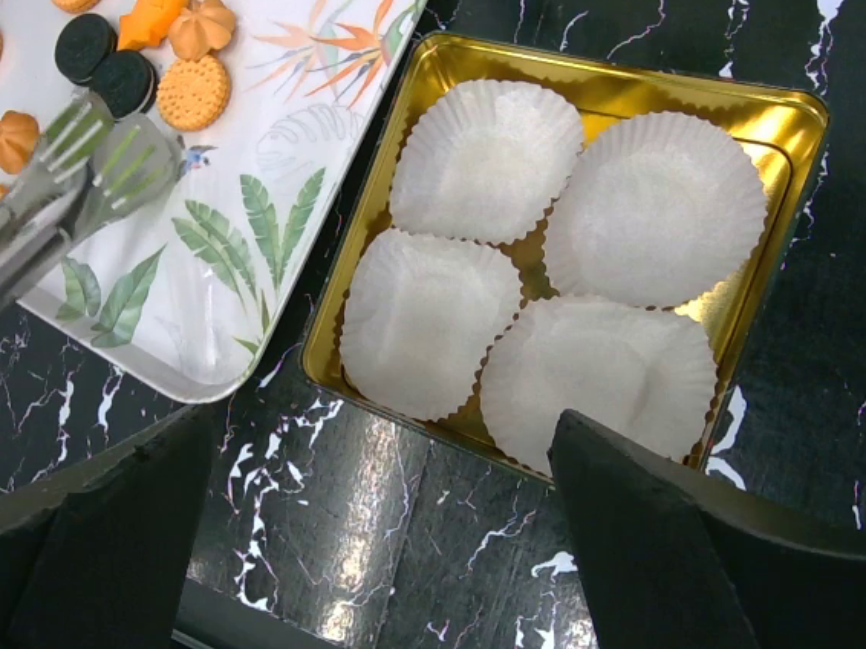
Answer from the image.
[request] To bring the black cookie at (89, 37) and the gripper together by moving only the gripper, which way should it go in the camera view: right or left? Answer in JSON.
[reply] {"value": "left"}
[request] Suppose the image is mirrored across its vertical midline. Is the orange cookie at (195, 88) then right or left of centre? Answer in JSON.
[reply] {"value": "right"}
[request] Suppose a sheet of paper hides the photo's left half. Would most of the leaf-print tray at (178, 293) be hidden? Answer in JSON.
[reply] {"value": "yes"}
